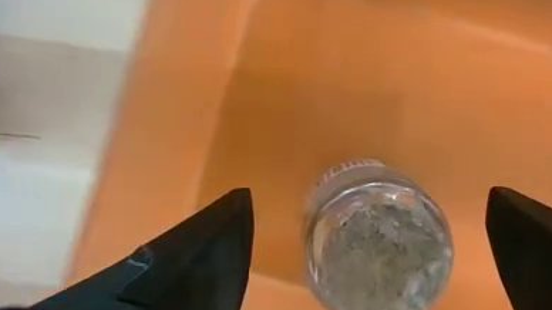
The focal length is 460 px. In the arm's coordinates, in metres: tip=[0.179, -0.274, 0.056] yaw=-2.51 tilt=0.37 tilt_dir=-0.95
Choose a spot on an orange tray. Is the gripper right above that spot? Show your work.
Orange tray: pixel (455, 66)
Spot straight below the gripper: (380, 207)
Gap right in the image: about 0.035 m
Gap up in the image: about 0.046 m
Image right, in the arm's axes = (cos(yaw), sin(yaw)) = (cos(-2.51), sin(-2.51)) = (-0.807, -0.590)
Image up, in the arm's axes = (-sin(yaw), cos(yaw)) = (0.590, -0.807)
Move = gap right * image right + gap up * image up = 0.035 * (-0.807, -0.590) + 0.046 * (0.590, -0.807) = (-0.001, -0.058) m
Goal = tip + move = (0.179, -0.274) + (-0.001, -0.058) = (0.178, -0.332) m
Length of the move = sqrt((-0.001)^2 + (-0.058)^2) = 0.058 m
Lined up (within 0.02 m)? 0.058 >= 0.02, so no
